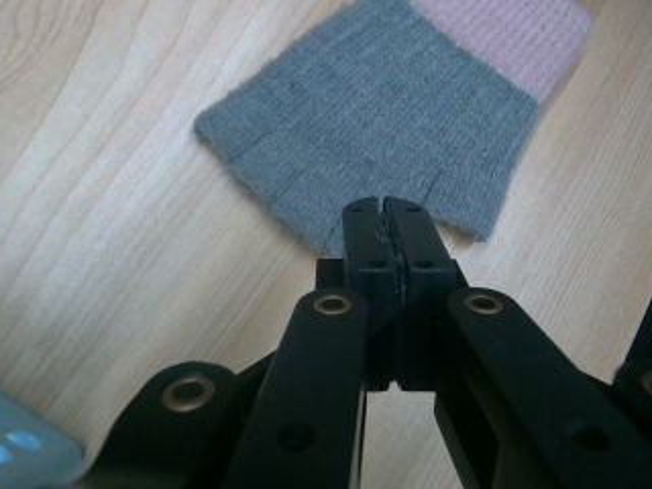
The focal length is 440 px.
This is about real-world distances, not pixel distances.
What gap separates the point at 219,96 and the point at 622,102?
0.183 meters

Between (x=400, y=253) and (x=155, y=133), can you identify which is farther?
(x=155, y=133)

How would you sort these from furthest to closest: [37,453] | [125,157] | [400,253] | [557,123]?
[557,123] > [125,157] > [37,453] > [400,253]

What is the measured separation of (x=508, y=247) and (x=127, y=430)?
0.159 metres

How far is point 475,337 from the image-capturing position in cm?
6.8

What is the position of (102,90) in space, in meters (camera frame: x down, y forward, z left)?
(-0.059, 0.174, 0.085)

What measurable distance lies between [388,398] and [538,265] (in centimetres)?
8.2

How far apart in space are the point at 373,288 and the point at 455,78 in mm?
126

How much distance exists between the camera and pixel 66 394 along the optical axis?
0.151 meters

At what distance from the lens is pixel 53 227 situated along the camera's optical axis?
0.162 meters

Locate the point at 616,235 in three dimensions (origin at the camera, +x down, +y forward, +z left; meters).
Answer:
(-0.004, 0.184, -0.126)

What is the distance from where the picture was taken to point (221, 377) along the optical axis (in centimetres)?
6.5

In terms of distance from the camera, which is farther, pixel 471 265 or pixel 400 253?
pixel 471 265

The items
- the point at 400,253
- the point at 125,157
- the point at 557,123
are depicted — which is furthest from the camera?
the point at 557,123

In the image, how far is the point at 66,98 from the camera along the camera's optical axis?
0.565 ft

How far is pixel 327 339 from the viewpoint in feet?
0.228

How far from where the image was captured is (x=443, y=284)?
0.281 feet

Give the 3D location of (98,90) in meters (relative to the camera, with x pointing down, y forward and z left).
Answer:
(-0.059, 0.174, 0.087)

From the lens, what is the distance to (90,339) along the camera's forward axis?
155 millimetres

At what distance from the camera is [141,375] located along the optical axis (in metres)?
0.154

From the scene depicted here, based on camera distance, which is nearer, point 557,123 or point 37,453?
point 37,453

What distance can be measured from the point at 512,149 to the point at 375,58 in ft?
0.218

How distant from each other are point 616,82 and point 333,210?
15.4 cm
